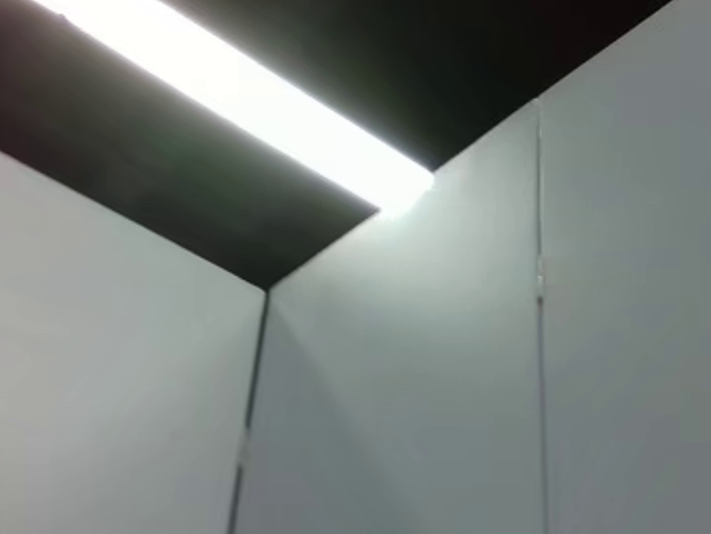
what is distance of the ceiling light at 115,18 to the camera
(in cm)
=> Approximately 115.7 centimeters
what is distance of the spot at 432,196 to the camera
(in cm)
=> Approximately 111.6 centimeters
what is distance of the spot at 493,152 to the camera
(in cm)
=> Approximately 106.1 centimeters
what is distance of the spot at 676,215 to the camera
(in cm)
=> Approximately 81.8 centimeters
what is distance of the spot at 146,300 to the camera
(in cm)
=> Approximately 119.1 centimeters
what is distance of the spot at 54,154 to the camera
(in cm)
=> Approximately 279.4 centimeters
